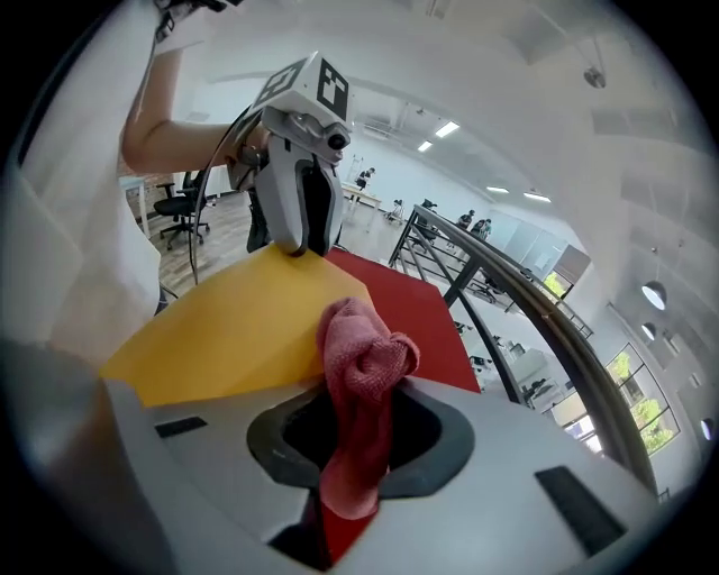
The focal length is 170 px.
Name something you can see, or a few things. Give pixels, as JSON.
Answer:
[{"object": "cloth", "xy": [360, 361]}]

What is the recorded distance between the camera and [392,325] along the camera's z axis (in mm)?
439
